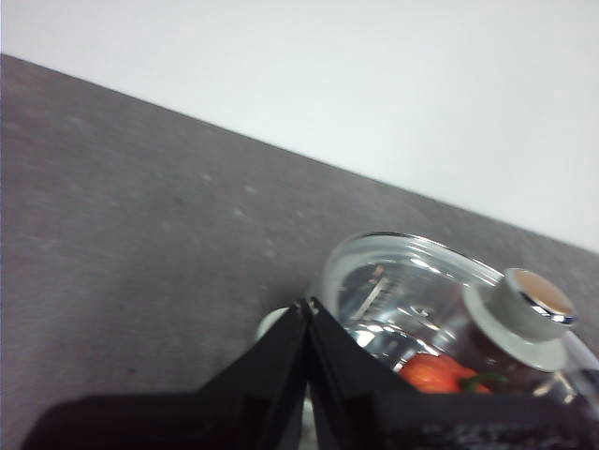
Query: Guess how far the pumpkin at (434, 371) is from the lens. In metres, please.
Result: About 0.302 m
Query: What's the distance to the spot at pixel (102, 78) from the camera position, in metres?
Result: About 0.681 m
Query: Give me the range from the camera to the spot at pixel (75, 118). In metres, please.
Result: About 0.577 m
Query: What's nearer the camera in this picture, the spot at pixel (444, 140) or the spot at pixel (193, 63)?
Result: The spot at pixel (193, 63)
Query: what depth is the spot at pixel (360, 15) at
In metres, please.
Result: About 0.685 m
